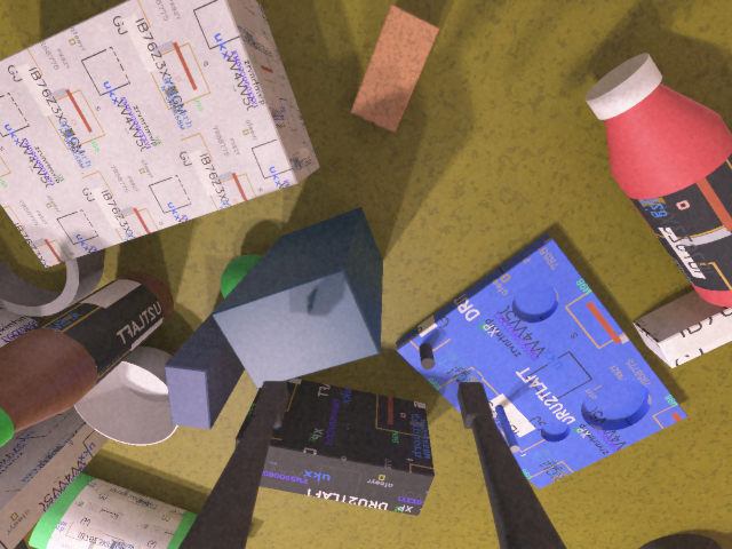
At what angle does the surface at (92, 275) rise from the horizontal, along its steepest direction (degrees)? 89°.
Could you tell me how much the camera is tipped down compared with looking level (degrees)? 67°.
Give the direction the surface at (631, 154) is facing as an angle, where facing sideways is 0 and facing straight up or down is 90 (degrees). 30°.
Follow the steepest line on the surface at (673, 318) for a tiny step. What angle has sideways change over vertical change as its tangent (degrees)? 0°.
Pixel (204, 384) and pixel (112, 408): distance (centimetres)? 13.5cm.
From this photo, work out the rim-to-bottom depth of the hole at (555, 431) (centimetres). 0.5cm.
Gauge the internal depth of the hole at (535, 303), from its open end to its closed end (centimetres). 0.6cm.
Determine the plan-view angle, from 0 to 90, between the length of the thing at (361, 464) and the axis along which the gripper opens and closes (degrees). 12°.
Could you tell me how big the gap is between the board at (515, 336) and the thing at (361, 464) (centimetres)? 2.1cm.
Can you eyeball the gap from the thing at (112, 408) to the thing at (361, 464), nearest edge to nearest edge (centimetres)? 5.2cm.
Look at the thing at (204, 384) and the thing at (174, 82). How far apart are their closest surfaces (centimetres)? 7.7cm.
